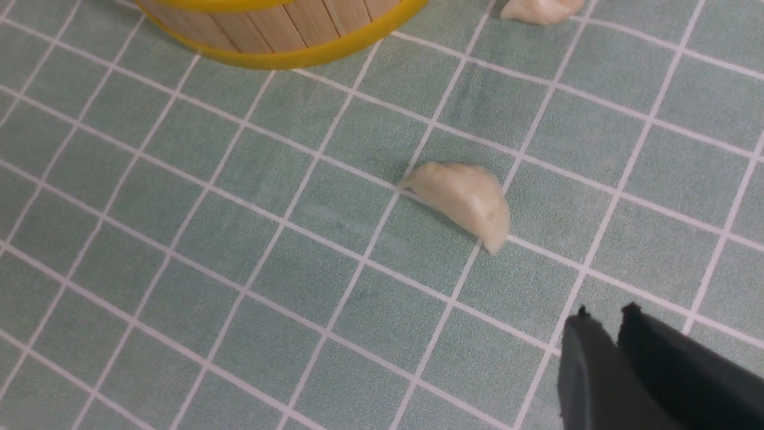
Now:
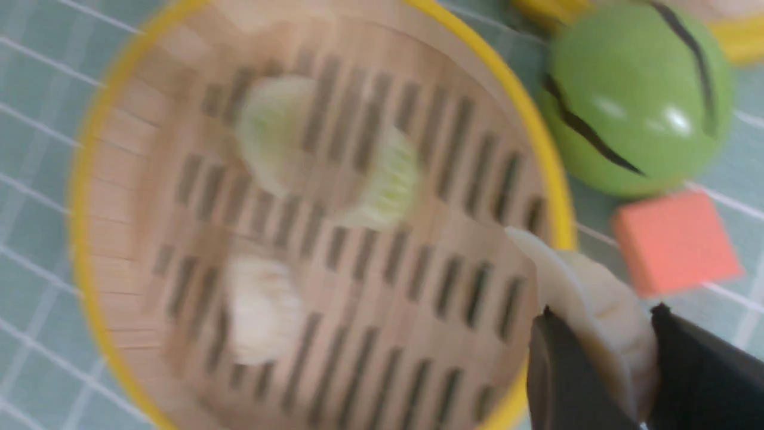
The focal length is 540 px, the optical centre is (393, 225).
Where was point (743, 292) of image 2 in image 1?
out of view
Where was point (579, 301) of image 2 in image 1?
moved
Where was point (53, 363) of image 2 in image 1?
[41, 36]
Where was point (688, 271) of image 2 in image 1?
out of view
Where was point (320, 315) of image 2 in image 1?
out of view
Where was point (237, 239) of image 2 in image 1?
out of view
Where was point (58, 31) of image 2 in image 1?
out of view
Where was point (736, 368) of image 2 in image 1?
on the gripper
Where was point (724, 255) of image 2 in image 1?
out of view
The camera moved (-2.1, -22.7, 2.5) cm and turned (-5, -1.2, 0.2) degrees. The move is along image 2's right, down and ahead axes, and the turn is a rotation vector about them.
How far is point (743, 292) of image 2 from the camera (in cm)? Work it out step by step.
Same point in image 1: out of view, so can't triangulate
Depth by eye ≈ 24.8 cm
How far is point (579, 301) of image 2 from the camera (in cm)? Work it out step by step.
Same point in image 1: it moved, so can't triangulate
Depth by eye ≈ 10.2 cm
